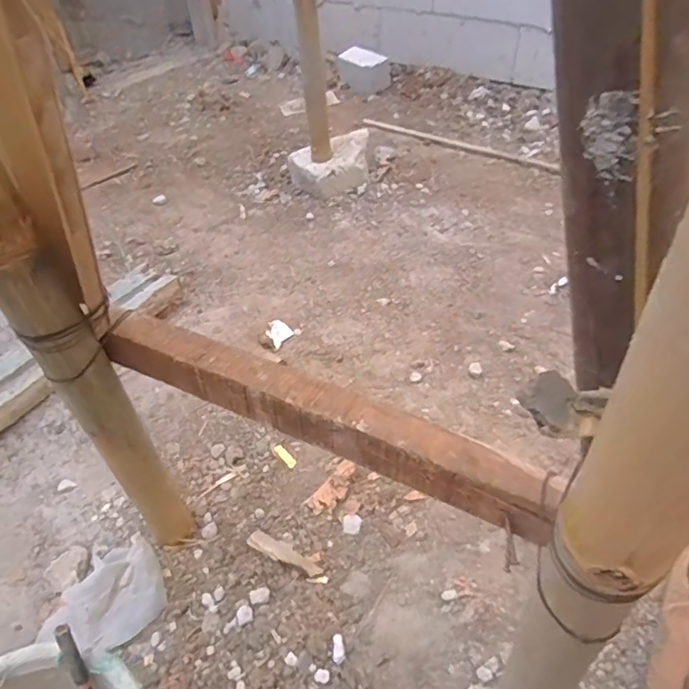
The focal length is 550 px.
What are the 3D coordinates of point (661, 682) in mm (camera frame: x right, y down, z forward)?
(382, 408, 662)

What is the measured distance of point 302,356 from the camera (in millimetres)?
1131

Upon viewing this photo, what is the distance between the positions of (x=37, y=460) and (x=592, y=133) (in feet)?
3.41

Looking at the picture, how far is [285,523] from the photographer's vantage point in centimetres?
87.0

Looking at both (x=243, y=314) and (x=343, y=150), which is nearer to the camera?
(x=243, y=314)

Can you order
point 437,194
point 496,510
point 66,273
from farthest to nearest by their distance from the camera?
point 437,194, point 66,273, point 496,510

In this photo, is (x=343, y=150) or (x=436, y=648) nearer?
(x=436, y=648)

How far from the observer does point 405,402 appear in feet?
3.44

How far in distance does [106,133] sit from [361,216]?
1.21m

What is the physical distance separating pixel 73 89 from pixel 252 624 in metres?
2.49

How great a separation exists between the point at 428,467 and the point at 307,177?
51.54 inches

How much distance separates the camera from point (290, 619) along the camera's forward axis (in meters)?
0.76

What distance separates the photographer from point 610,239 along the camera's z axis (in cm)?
22.6

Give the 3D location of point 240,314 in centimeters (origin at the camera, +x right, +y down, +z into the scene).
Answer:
(-23.0, -6.7, 121.6)

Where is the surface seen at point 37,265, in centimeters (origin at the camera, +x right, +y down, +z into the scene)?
(-24.3, -6.3, 43.5)

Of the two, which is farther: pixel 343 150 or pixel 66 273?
pixel 343 150

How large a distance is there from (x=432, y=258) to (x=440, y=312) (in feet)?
0.63

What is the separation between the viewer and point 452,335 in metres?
1.16

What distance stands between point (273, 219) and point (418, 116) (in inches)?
32.42

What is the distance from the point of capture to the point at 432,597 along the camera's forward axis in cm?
78.4

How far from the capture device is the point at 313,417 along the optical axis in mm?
456

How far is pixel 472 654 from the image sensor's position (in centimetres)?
72.5

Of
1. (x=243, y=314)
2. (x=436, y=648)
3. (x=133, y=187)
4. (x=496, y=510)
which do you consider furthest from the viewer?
(x=133, y=187)
